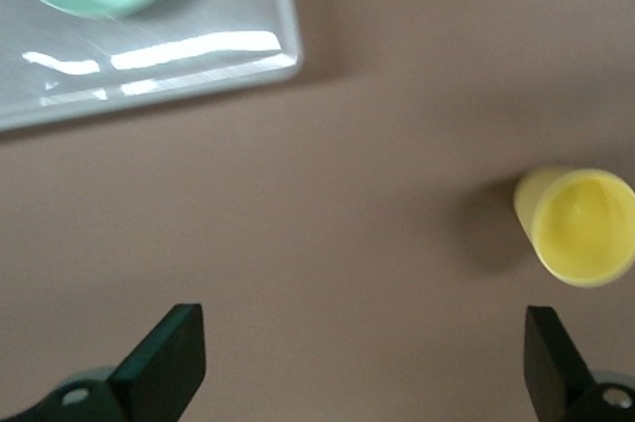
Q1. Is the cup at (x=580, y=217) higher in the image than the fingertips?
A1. yes

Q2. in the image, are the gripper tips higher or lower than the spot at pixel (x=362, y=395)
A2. higher

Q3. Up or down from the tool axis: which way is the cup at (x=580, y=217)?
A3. down

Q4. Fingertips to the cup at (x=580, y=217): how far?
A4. ~12.1 inches

